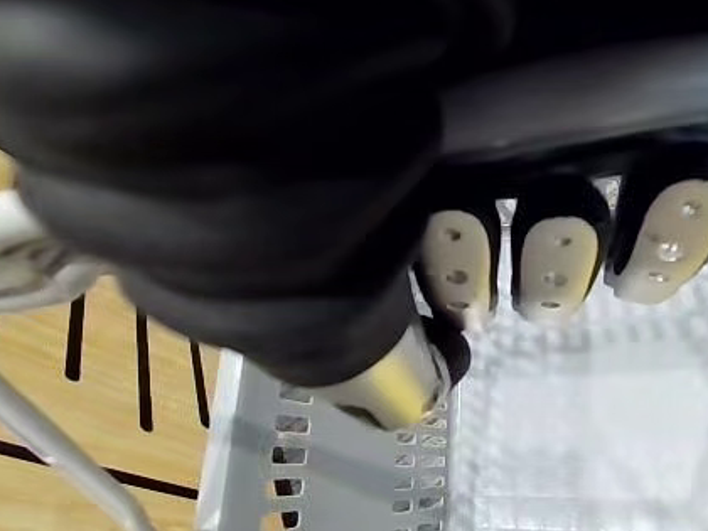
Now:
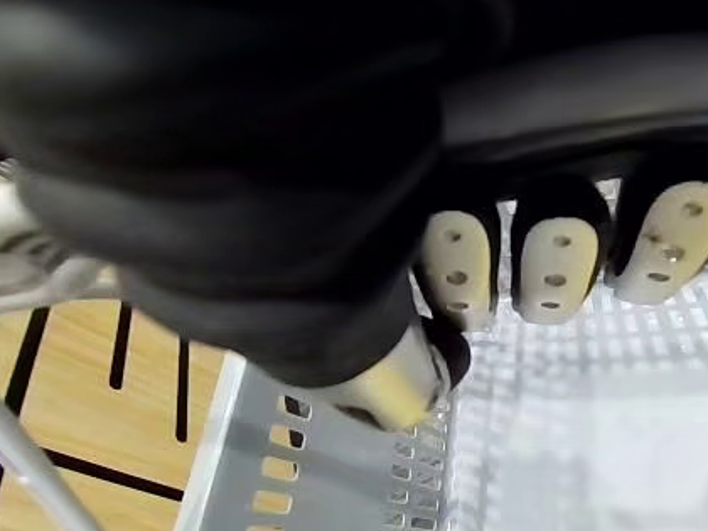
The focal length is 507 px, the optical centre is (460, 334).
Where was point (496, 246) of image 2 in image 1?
on the gripper
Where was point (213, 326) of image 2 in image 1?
on the gripper
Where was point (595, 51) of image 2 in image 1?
on the gripper
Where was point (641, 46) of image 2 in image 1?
on the gripper
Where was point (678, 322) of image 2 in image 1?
hidden
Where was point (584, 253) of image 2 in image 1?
on the gripper
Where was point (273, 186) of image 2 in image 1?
on the gripper
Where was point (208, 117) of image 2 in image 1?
on the gripper
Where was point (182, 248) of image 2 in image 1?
on the gripper
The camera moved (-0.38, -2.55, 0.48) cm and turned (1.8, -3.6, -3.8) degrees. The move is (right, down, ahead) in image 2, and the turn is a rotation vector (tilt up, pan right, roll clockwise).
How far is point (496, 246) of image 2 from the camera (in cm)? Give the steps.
In image 1: it moves with the camera, so can't triangulate
Depth by eye ~ 8.8 cm
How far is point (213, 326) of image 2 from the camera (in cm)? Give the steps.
In image 1: it moves with the camera, so can't triangulate
Depth by eye ~ 6.4 cm
